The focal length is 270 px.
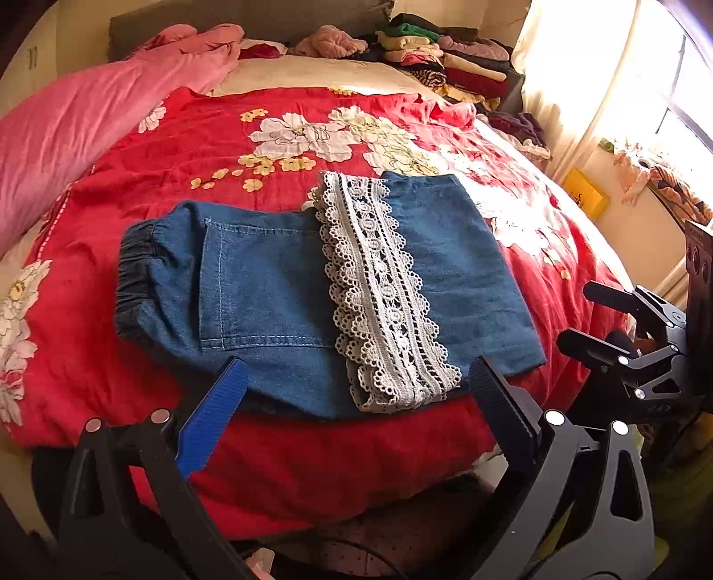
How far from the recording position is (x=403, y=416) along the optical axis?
0.174 m

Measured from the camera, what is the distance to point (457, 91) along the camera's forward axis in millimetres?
1398

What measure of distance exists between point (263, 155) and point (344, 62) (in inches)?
52.75

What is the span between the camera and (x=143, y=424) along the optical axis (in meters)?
0.059

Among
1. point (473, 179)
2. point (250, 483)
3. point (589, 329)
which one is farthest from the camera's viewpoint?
point (473, 179)

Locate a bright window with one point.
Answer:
(669, 89)

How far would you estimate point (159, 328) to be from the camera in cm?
12.7

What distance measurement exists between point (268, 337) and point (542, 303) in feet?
0.871

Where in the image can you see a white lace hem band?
(379,290)

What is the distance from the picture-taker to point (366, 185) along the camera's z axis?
249mm

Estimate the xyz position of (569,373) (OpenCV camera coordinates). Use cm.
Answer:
(23.8, 9.8, 22.6)

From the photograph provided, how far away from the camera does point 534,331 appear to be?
220mm

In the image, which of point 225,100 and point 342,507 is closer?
point 342,507

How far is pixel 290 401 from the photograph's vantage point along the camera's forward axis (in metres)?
0.140

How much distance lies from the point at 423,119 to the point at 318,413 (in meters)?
0.621

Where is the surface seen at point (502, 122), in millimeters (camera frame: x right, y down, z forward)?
(900, -993, 1296)

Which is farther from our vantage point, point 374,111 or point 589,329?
point 374,111

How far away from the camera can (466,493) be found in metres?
0.312

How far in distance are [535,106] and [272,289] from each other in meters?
2.169
